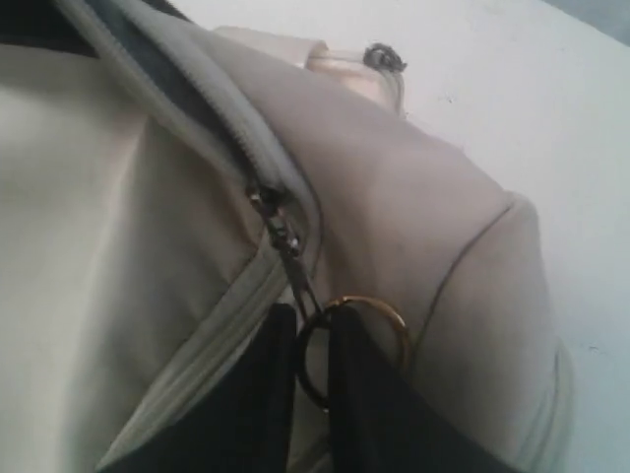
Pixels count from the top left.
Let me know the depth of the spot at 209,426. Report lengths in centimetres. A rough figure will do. That's 7 cm.
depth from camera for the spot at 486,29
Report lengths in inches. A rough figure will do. About 15 in.
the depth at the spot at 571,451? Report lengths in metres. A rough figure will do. About 0.28 m.
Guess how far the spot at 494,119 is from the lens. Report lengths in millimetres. 352 mm or so.
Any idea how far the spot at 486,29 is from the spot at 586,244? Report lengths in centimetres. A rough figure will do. approx 18 cm
